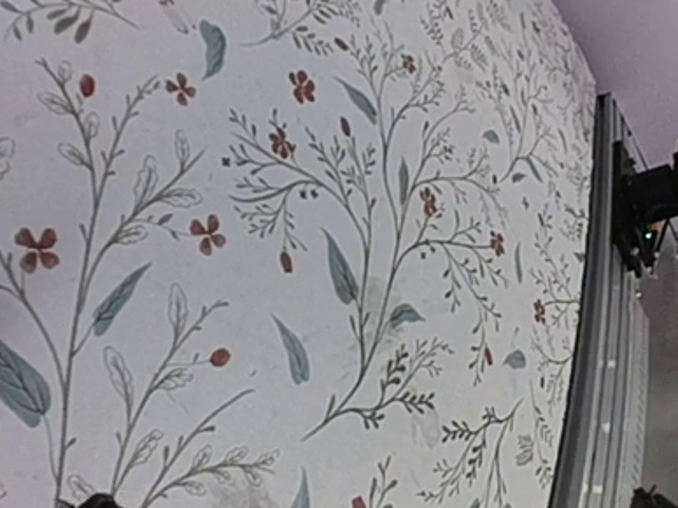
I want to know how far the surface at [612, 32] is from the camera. Roughly 70.6cm from the viewpoint.
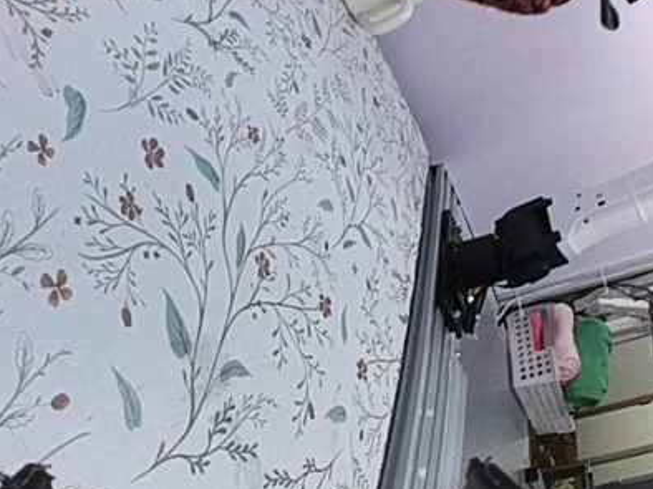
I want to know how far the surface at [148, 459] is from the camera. Roughly 20.6cm from the viewpoint.
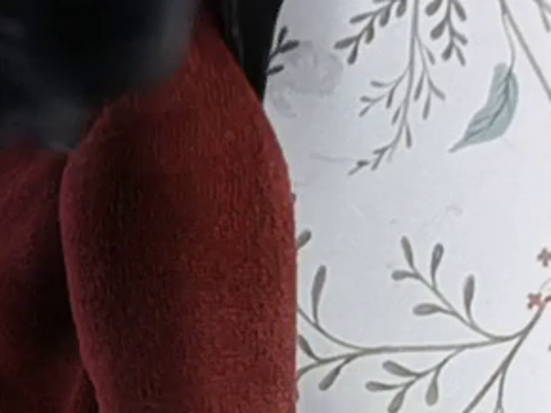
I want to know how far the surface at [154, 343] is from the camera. Roughly 11.4cm from the viewpoint.
